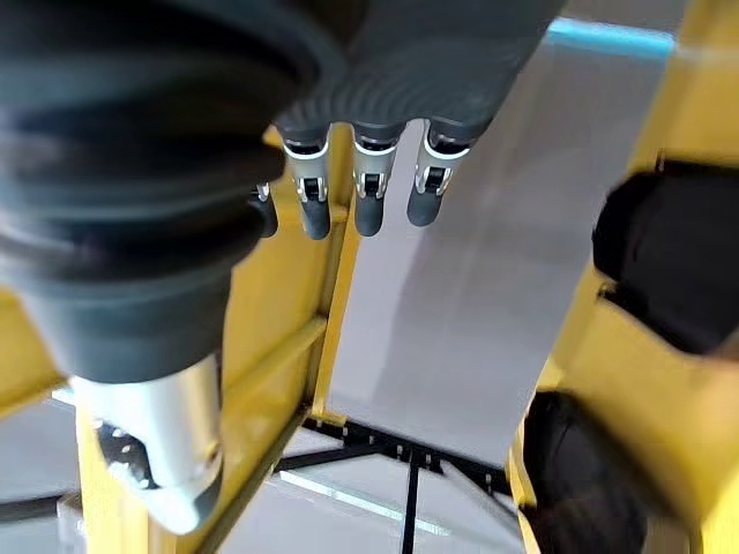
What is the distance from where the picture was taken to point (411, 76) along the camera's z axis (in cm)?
7.2

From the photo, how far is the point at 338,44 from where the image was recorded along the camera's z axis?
5.8 cm

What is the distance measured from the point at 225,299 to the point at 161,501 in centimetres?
5.3

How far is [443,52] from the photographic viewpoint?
6.6 cm

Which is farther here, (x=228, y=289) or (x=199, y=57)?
(x=228, y=289)

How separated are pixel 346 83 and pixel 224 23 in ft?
0.099

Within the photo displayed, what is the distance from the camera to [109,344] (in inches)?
2.46

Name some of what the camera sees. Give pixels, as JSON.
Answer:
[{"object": "grey back panel", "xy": [462, 313]}]

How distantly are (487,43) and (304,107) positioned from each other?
0.038 m

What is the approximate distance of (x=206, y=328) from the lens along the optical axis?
7.0 cm

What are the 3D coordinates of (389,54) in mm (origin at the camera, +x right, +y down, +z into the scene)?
(7, -43, 65)

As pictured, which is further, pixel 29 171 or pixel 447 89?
pixel 447 89

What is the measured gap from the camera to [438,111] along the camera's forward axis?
8.6cm

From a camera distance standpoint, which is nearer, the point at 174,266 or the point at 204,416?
the point at 174,266

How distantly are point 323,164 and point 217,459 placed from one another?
0.119 metres

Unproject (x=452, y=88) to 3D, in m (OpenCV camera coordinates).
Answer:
(0.022, -0.044, 0.078)

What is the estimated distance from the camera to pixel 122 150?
4.6 centimetres

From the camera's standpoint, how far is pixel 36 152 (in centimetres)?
4.4
